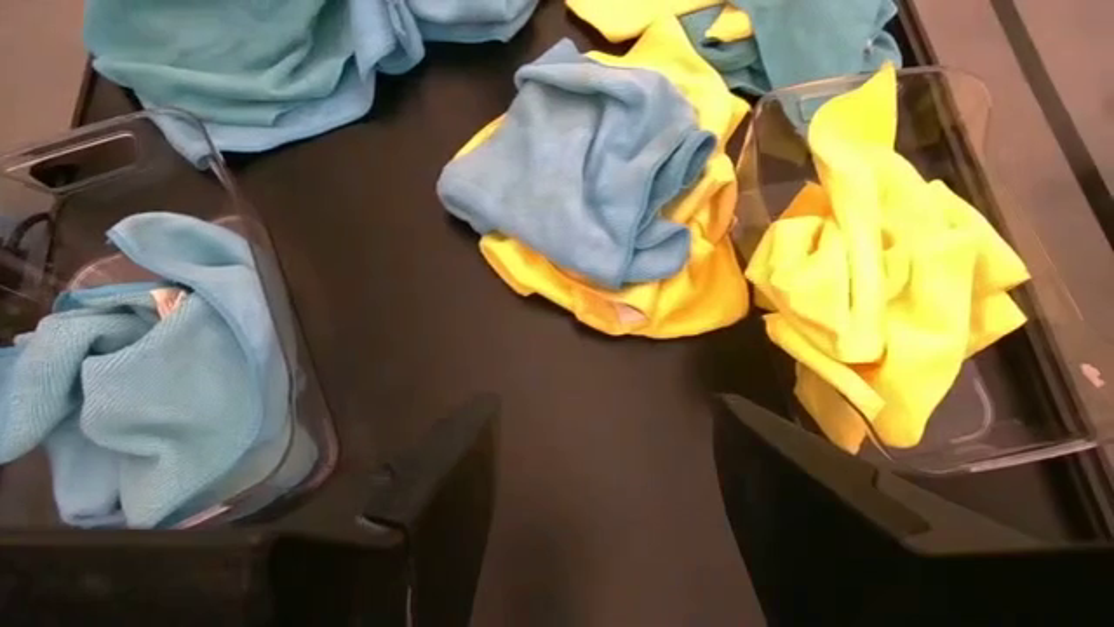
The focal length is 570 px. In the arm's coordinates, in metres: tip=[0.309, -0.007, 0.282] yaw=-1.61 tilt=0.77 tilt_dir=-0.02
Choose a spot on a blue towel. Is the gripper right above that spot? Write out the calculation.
Blue towel: pixel (148, 394)
Spot straight below the gripper: (584, 518)
Gap right in the picture ~ -0.232 m
Gap up in the picture ~ 0.053 m
Picture right, in the arm's axes = (cos(yaw), sin(yaw)) = (cos(-1.61), sin(-1.61)) = (-0.039, -0.999)
Picture up, in the arm's axes = (-sin(yaw), cos(yaw)) = (0.999, -0.039)
Move = gap right * picture right + gap up * picture up = -0.232 * (-0.039, -0.999) + 0.053 * (0.999, -0.039) = (0.062, 0.230) m
Target = tip + move = (0.309, -0.007) + (0.062, 0.230) = (0.371, 0.223) m
Distance to move = sqrt(0.062**2 + 0.230**2) = 0.238 m
Lined up (within 0.02 m)? 0.238 >= 0.02, so no
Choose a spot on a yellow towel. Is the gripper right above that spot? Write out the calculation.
Yellow towel: pixel (883, 270)
Spot straight below the gripper: (584, 518)
Gap right in the picture ~ 0.172 m
Gap up in the picture ~ 0.128 m
Picture right, in the arm's axes = (cos(yaw), sin(yaw)) = (cos(-1.61), sin(-1.61)) = (-0.039, -0.999)
Picture up, in the arm's axes = (-sin(yaw), cos(yaw)) = (0.999, -0.039)
Move = gap right * picture right + gap up * picture up = 0.172 * (-0.039, -0.999) + 0.128 * (0.999, -0.039) = (0.121, -0.177) m
Target = tip + move = (0.309, -0.007) + (0.121, -0.177) = (0.430, -0.184) m
Distance to move = sqrt(0.121**2 + (-0.177)**2) = 0.214 m
Lined up (within 0.02 m)? 0.214 >= 0.02, so no
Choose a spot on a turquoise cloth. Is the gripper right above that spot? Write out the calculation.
Turquoise cloth: pixel (597, 148)
Spot straight below the gripper: (584, 518)
Gap right in the picture ~ 0.012 m
Gap up in the picture ~ 0.261 m
Picture right, in the arm's axes = (cos(yaw), sin(yaw)) = (cos(-1.61), sin(-1.61)) = (-0.039, -0.999)
Picture up, in the arm's axes = (-sin(yaw), cos(yaw)) = (0.999, -0.039)
Move = gap right * picture right + gap up * picture up = 0.012 * (-0.039, -0.999) + 0.261 * (0.999, -0.039) = (0.260, -0.022) m
Target = tip + move = (0.309, -0.007) + (0.260, -0.022) = (0.569, -0.029) m
Distance to move = sqrt(0.260**2 + (-0.022)**2) = 0.261 m
Lined up (within 0.02 m)? 0.261 >= 0.02, so no
